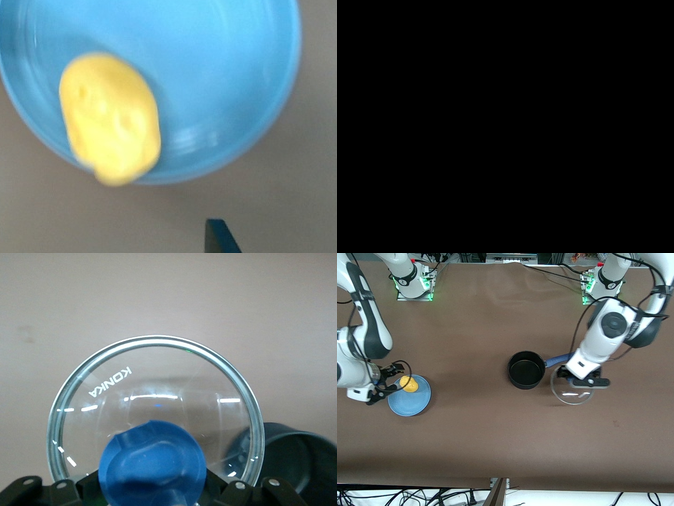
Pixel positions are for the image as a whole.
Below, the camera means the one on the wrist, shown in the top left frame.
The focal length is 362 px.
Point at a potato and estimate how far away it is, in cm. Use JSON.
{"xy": [110, 116], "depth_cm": 22.8}
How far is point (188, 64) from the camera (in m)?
0.252
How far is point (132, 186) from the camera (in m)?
0.302
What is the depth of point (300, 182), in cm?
28.1
